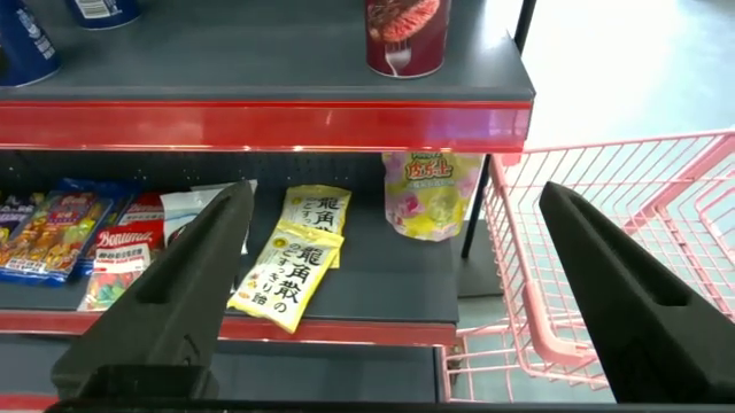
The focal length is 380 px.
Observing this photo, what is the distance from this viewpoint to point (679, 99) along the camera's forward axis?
1902 millimetres

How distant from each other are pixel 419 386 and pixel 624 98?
6.054 feet

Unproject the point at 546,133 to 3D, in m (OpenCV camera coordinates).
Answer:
(0.834, -0.356, 1.751)

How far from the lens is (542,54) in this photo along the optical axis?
7.166 ft

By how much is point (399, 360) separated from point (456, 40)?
799 millimetres

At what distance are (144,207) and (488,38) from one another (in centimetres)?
72.6

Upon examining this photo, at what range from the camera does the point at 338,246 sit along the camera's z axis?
0.685 meters

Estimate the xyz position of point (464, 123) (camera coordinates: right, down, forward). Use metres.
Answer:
(0.075, -0.067, 0.290)

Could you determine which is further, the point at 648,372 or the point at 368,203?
the point at 368,203

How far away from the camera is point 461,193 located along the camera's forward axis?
2.149 feet

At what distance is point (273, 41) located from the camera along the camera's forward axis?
364 millimetres

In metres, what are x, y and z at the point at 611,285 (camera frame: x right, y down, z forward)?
(0.059, 0.018, 0.091)

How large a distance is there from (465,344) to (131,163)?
90.7 centimetres

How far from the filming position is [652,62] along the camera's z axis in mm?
2123

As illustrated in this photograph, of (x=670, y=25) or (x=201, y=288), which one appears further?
(x=670, y=25)

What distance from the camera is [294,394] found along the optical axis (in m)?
0.894

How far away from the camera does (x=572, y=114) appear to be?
6.031ft

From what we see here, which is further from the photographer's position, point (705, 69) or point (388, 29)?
point (705, 69)

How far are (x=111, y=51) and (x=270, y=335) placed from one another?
0.455 meters

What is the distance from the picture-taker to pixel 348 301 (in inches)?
25.25

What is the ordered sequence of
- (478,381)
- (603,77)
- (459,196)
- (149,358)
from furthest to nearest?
(603,77), (478,381), (459,196), (149,358)

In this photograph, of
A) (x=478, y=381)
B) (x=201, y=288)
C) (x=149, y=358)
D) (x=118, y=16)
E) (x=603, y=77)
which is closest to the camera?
(x=149, y=358)

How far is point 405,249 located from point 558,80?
179.5cm
